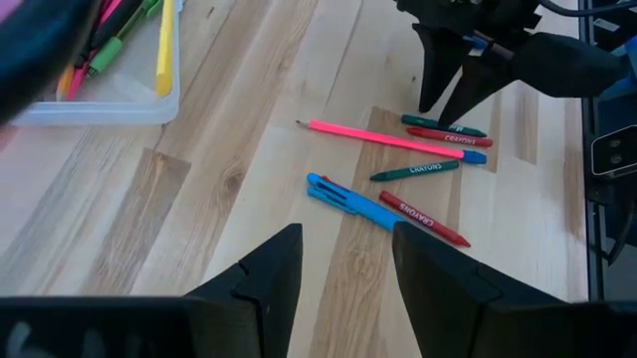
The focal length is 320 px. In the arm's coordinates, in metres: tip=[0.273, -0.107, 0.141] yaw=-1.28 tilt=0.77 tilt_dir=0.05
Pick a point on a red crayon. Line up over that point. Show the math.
Red crayon: pixel (423, 218)
Spot straight below the gripper: (290, 280)
Offset right in the image: about 0.111 m
Offset up in the image: about 0.052 m
Image right, in the arm's axes = (cos(yaw), sin(yaw)) = (cos(-1.28), sin(-1.28)) = (0.287, -0.958)
Image up, in the arm's axes = (-sin(yaw), cos(yaw)) = (0.958, 0.287)
Move = offset right * image right + offset up * image up = 0.111 * (0.287, -0.958) + 0.052 * (0.958, 0.287) = (0.082, -0.091) m
Target = tip + move = (0.273, -0.107) + (0.082, -0.091) = (0.355, -0.198) m
Distance to move = sqrt(0.082^2 + (-0.091)^2) = 0.122 m
Lined up before moving (within 0.02 m)? 0.122 >= 0.02, so no
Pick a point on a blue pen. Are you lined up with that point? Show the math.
Blue pen: pixel (350, 202)
Spot straight below the gripper: (290, 280)
Offset right in the image: about 0.046 m
Offset up in the image: about 0.062 m
Image right, in the arm's axes = (cos(yaw), sin(yaw)) = (cos(-1.28), sin(-1.28)) = (0.287, -0.958)
Image up, in the arm's axes = (-sin(yaw), cos(yaw)) = (0.958, 0.287)
Move = offset right * image right + offset up * image up = 0.046 * (0.287, -0.958) + 0.062 * (0.958, 0.287) = (0.073, -0.026) m
Target = tip + move = (0.273, -0.107) + (0.073, -0.026) = (0.346, -0.133) m
Distance to move = sqrt(0.073^2 + (-0.026)^2) = 0.077 m
Lined up (within 0.02 m)? 0.077 >= 0.02, so no
